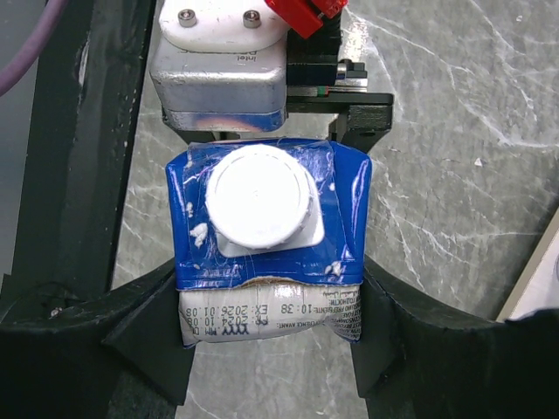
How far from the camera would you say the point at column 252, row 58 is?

about 10.7 centimeters

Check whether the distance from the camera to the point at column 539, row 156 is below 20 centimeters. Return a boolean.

false

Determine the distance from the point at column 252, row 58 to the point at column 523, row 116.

about 43.0 centimeters

